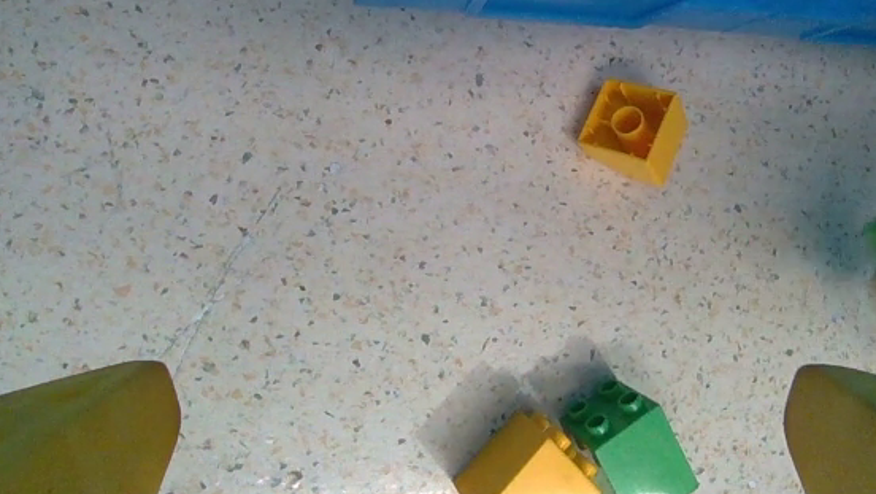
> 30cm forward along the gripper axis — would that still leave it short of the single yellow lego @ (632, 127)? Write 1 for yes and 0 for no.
0
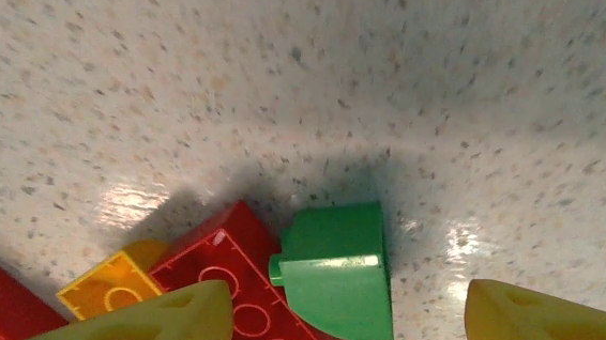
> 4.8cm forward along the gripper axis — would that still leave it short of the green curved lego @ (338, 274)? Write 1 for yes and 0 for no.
0
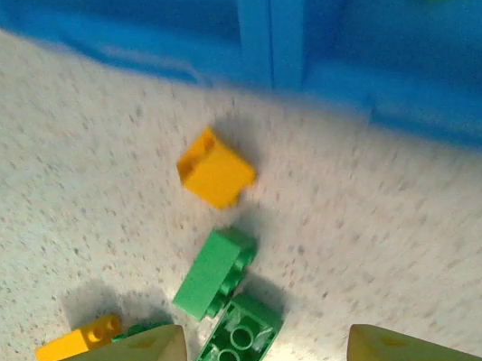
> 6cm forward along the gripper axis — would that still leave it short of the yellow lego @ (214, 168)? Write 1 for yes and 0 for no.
1
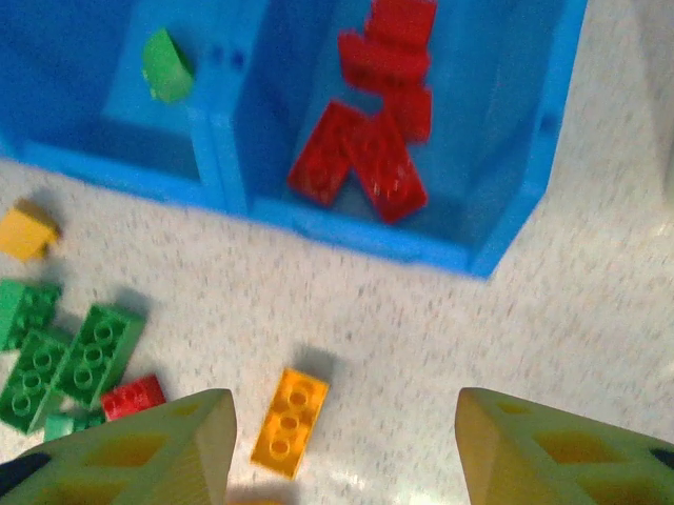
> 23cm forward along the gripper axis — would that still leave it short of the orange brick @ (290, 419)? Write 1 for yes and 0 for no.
0
